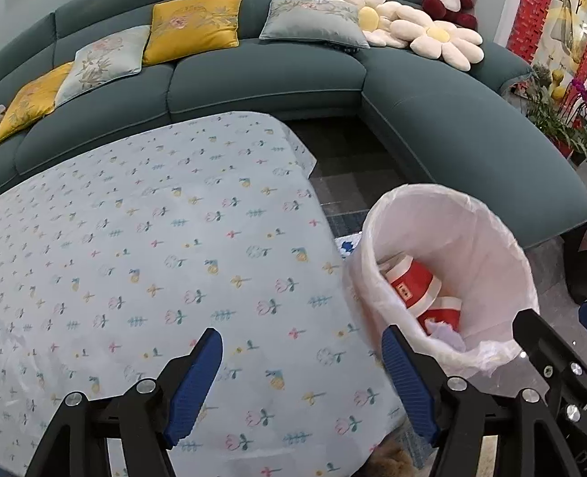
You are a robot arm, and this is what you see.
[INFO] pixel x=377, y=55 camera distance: 36.5 inches
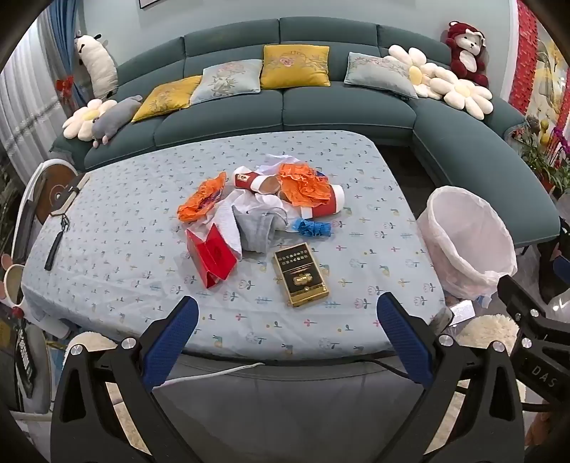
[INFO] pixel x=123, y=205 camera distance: 18.9 inches
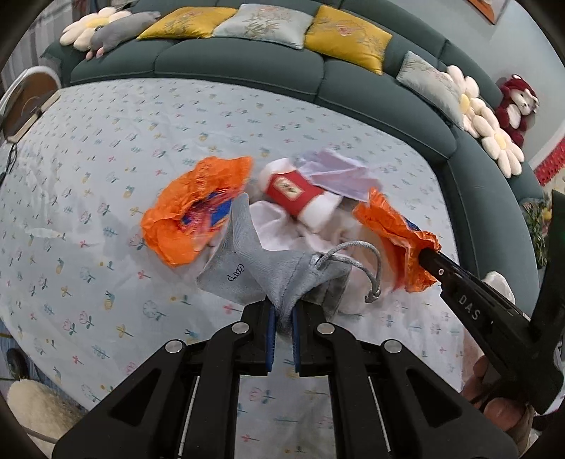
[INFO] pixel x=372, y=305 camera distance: 8.9 inches
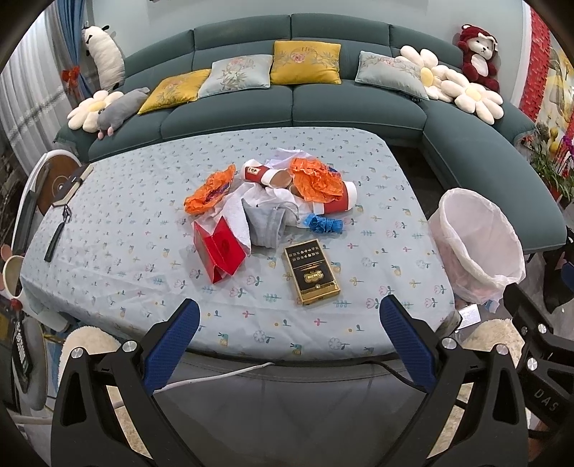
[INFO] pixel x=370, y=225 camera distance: 14.7 inches
